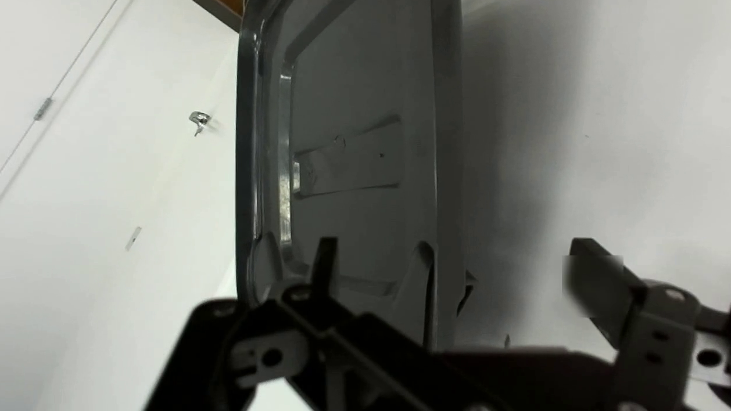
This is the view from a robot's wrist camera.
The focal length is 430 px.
(1) What's the depth of point (24, 390) in this frame, in m?
Solution: 1.94 meters
(2) What's the depth of point (79, 360) in this frame, in m?
Solution: 1.76 meters
(3) What's the depth of point (104, 29) in this frame, in m?
Solution: 2.21 meters
